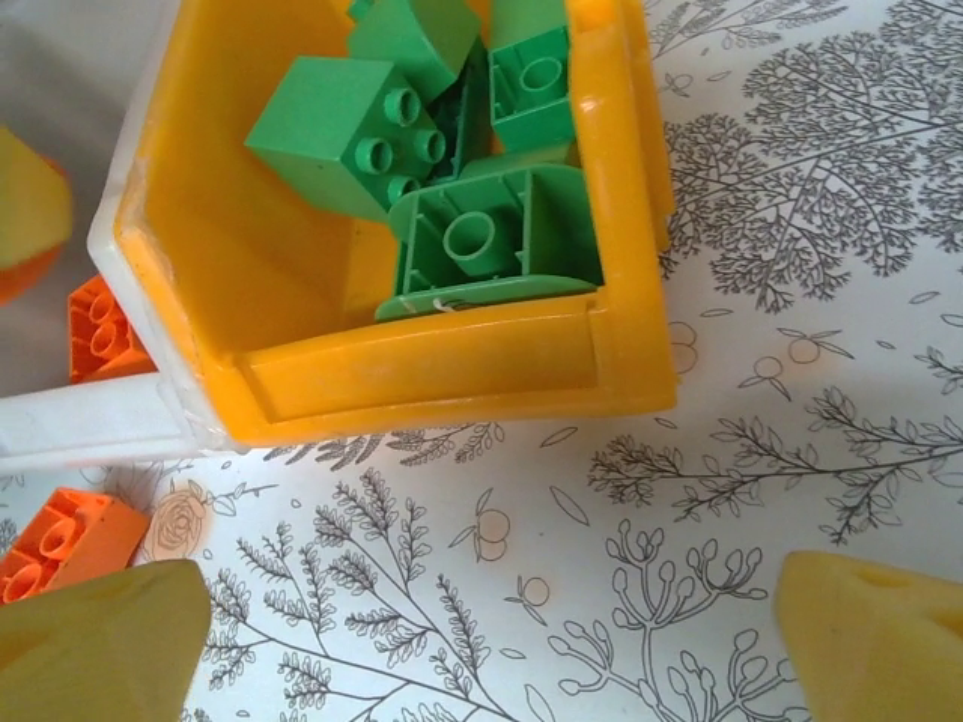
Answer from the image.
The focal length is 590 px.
In end-effector coordinates, the vertical delta from the gripper's pointing axis to the yellow container at (265, 286) is 0.020 meters up.
The orange lego at (85, 534) sits 0.161 meters from the gripper's fingertips.
Relative to the jaws, the side-to-side position of the yellow container at (265, 286) is 0.064 meters left.
From where the picture was taken, the yellow container at (265, 286) is about 0.169 meters away.
